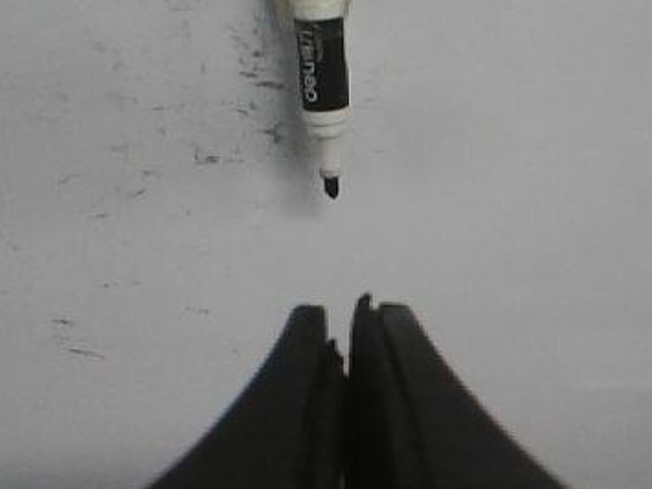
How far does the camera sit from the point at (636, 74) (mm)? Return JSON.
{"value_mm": 282}
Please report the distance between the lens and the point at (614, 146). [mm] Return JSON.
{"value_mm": 292}
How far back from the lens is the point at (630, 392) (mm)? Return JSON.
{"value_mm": 323}
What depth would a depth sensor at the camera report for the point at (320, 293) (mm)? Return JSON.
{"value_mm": 310}
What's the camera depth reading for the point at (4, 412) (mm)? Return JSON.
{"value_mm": 324}
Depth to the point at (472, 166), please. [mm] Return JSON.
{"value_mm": 294}
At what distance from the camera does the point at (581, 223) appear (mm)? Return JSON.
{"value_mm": 301}
